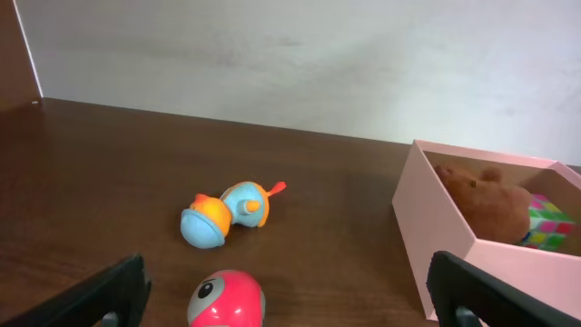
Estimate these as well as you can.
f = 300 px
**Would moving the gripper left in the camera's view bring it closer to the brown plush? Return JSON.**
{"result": "no"}

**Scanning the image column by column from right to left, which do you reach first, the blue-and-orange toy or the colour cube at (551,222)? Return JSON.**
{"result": "the colour cube"}

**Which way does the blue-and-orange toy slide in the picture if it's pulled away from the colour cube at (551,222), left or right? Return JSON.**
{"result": "left"}

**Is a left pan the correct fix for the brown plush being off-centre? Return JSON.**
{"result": "no"}

